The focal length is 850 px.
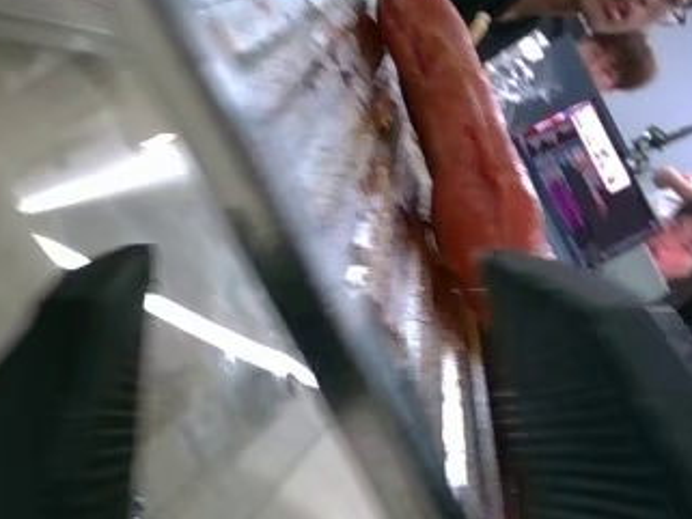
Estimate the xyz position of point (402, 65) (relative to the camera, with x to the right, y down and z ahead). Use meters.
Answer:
(0.013, -0.047, 0.204)

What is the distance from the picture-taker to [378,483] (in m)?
0.083

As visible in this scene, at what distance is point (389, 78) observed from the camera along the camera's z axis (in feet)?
0.656

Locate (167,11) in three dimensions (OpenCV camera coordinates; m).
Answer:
(-0.017, -0.023, 0.077)

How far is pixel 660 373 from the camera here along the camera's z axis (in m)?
0.075

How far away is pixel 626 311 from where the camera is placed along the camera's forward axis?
8.2 cm

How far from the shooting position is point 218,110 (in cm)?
8.0

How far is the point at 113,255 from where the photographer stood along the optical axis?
94 mm

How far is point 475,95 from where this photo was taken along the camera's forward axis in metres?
0.193

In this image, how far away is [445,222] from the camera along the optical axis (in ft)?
0.555

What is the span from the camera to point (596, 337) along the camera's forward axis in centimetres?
7.9
